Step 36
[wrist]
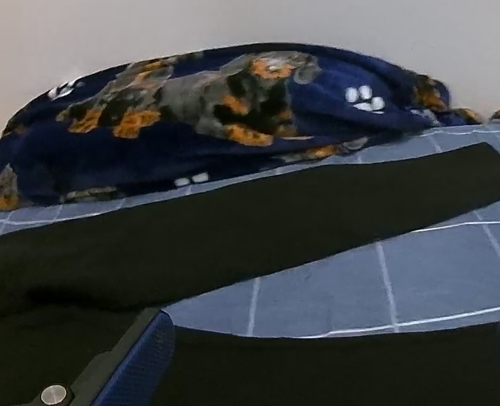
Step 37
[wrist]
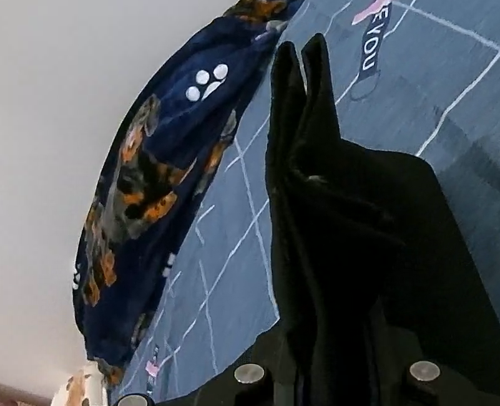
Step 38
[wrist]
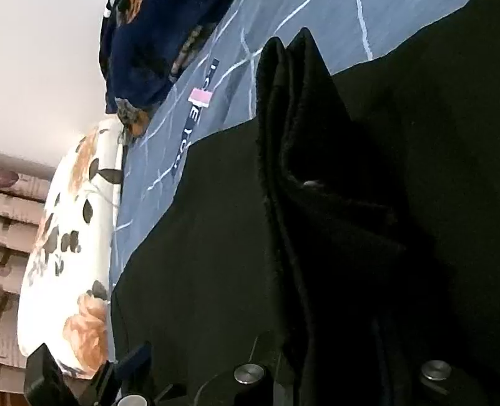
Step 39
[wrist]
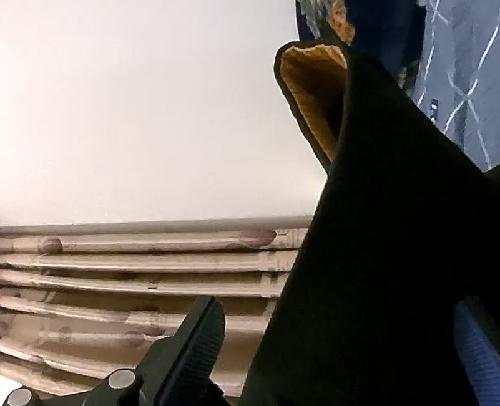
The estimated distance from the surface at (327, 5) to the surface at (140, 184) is 914 mm.
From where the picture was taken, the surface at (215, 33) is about 681 mm away.
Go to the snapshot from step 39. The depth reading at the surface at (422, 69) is 415 mm.
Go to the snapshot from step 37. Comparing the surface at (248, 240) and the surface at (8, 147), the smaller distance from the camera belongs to the surface at (248, 240).
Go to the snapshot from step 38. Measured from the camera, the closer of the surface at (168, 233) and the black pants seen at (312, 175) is the black pants seen at (312, 175).
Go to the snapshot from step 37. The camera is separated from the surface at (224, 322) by 382 mm.
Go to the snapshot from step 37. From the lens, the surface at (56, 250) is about 814 mm away.
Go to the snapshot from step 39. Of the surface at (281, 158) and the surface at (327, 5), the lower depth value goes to the surface at (327, 5).
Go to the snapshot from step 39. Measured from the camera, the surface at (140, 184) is 1220 mm away.
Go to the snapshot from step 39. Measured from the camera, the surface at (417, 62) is 434 mm away.
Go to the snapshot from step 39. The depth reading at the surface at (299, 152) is 1007 mm.
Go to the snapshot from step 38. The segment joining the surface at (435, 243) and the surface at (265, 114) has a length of 67 mm.
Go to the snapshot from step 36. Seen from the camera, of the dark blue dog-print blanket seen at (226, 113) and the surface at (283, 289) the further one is the dark blue dog-print blanket seen at (226, 113).
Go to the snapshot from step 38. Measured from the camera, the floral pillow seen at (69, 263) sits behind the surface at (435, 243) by 670 mm.
